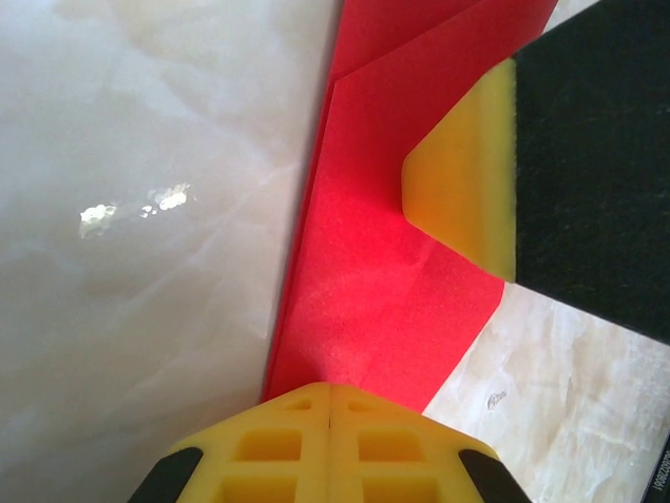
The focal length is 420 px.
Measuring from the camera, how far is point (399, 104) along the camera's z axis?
0.10m

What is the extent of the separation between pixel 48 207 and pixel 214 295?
0.03m

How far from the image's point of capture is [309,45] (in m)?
0.09

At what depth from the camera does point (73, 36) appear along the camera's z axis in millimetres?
61

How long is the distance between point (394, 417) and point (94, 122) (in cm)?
7.0

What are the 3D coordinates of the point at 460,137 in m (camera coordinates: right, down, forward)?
(0.020, -0.018, 0.067)

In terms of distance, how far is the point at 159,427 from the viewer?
0.07 metres

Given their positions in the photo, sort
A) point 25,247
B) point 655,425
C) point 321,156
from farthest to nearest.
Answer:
point 655,425
point 321,156
point 25,247

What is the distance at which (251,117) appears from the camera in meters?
0.08

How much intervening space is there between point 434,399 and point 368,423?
6.4cm

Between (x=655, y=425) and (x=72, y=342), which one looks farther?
(x=655, y=425)

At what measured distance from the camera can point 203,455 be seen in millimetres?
61

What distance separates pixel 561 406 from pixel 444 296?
0.12m

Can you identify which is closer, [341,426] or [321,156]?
[341,426]

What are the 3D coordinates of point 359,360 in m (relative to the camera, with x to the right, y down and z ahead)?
(0.006, 0.027, 0.104)

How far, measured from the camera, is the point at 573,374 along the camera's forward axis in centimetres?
20.5

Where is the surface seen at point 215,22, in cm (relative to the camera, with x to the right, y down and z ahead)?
(-2.2, -4.2, 7.6)

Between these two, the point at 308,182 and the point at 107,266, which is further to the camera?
the point at 308,182

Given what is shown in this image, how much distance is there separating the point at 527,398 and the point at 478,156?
0.480 ft

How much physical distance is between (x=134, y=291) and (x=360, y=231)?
5.1cm

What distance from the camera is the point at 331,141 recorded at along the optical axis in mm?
92

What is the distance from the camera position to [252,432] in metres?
0.07

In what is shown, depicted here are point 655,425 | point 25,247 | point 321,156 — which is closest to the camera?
point 25,247
